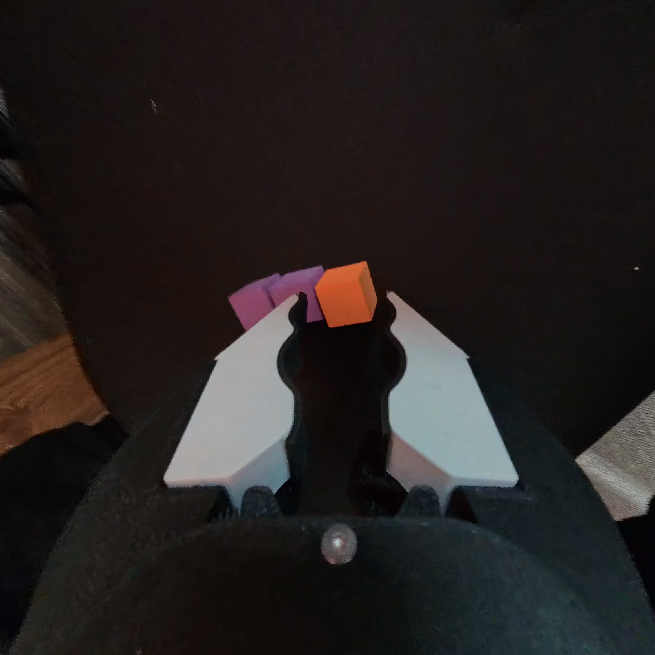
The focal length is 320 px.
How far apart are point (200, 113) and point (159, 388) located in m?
0.22

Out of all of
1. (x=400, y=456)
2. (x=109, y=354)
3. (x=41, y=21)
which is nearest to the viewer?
(x=400, y=456)

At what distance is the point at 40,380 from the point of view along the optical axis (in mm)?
635

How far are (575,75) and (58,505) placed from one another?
1.525 feet

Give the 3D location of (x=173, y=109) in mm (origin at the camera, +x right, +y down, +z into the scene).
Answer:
(-82, -117, 172)

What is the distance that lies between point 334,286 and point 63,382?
743 millimetres

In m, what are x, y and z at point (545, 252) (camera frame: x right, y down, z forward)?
(0.109, -0.037, 0.151)

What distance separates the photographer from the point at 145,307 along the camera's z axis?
0.25m

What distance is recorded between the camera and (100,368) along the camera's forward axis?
309 mm

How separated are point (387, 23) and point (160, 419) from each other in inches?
6.52

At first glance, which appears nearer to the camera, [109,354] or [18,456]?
[109,354]

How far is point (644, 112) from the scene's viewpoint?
4.56 inches

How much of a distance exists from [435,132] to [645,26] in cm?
7.4

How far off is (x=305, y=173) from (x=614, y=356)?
19.8 cm

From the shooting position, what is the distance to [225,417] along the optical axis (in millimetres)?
76

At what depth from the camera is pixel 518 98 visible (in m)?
0.12

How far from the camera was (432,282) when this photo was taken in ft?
0.57

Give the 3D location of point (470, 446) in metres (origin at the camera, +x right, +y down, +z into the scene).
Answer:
(0.031, 0.026, 0.067)

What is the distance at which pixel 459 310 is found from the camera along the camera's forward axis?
178 millimetres

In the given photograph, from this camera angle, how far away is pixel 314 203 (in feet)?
0.57

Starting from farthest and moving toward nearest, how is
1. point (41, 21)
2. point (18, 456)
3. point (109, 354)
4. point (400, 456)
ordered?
point (18, 456) → point (109, 354) → point (41, 21) → point (400, 456)

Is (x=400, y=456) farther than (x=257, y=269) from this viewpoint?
No
